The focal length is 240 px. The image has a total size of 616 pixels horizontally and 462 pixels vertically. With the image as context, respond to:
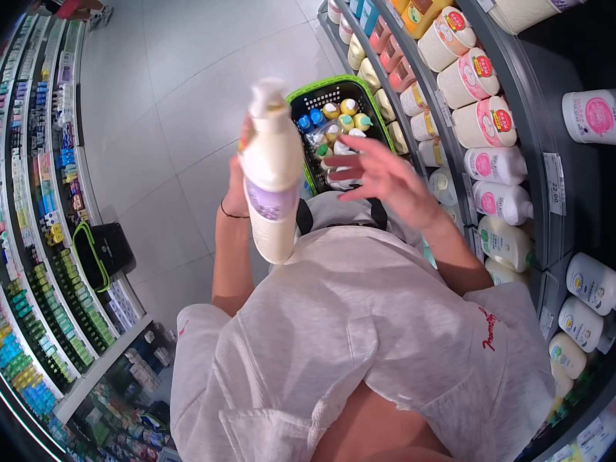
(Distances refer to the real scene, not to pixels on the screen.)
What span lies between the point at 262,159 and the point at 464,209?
0.614m

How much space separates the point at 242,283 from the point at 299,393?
230mm

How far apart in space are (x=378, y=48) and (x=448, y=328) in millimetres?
943

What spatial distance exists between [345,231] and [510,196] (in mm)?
401

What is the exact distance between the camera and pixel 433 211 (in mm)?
242

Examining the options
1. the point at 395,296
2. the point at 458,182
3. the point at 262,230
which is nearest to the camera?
the point at 395,296

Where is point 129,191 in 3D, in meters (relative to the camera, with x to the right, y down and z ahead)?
(-1.450, -0.316, 1.501)

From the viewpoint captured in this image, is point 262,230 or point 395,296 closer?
point 395,296

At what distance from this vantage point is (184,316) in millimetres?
303

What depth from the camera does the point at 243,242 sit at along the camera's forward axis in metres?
0.370

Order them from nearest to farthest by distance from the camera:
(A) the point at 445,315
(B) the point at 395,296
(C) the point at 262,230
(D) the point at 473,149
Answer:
(A) the point at 445,315, (B) the point at 395,296, (C) the point at 262,230, (D) the point at 473,149

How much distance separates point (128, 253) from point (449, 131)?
225.8 cm

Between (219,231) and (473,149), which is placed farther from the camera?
(473,149)

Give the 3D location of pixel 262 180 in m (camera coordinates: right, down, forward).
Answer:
(-0.039, -0.043, 0.200)

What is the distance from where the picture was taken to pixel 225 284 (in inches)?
14.09

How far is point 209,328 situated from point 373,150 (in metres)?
0.293

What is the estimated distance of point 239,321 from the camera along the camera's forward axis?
23.0cm

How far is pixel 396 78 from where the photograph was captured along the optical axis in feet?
2.245

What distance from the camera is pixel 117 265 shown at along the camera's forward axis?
147.4cm

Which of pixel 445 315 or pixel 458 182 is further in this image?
pixel 458 182

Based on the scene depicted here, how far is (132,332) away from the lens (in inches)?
59.36

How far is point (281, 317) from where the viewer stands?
23.4 cm

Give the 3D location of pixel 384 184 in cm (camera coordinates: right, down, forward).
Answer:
(7.3, -4.4, 21.6)
